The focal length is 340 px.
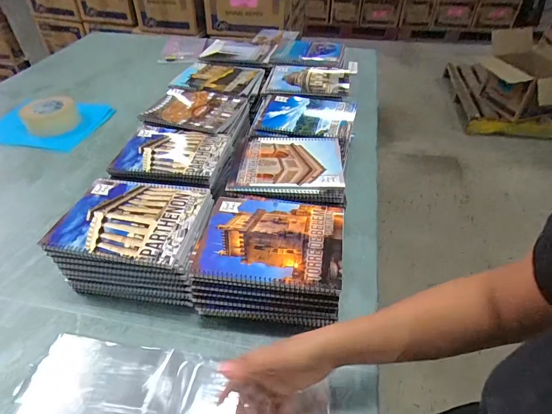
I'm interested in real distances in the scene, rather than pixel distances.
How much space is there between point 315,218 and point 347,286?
0.135m

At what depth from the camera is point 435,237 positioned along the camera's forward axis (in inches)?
71.92

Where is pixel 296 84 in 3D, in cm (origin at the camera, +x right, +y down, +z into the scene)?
(5.1, -30.4, 85.4)

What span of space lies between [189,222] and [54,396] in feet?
0.907

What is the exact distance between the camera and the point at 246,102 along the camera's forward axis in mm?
814

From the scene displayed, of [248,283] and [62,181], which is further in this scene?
[62,181]

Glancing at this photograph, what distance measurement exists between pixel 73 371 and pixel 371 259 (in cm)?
47.4

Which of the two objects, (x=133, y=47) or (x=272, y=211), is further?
(x=133, y=47)

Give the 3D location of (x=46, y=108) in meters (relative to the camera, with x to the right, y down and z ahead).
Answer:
(-0.629, -0.269, 0.940)

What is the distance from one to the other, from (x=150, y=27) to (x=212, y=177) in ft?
6.233

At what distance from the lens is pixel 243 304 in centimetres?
46.6

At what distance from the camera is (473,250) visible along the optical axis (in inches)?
68.31

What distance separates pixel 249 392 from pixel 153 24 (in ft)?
7.312

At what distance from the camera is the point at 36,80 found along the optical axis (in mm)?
1172

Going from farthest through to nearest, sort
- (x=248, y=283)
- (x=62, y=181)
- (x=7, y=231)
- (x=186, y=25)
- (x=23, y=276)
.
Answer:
1. (x=186, y=25)
2. (x=62, y=181)
3. (x=7, y=231)
4. (x=23, y=276)
5. (x=248, y=283)

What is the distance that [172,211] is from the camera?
526 mm

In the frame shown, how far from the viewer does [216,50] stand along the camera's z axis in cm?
103.5

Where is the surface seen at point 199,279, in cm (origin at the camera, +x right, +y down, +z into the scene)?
(-10.2, 9.6, 45.3)

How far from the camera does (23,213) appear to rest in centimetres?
69.1

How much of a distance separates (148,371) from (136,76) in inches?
43.43

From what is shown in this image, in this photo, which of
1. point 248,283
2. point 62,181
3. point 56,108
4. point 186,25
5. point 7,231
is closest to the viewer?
point 248,283

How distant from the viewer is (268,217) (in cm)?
51.7

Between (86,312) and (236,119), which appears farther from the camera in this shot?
(236,119)
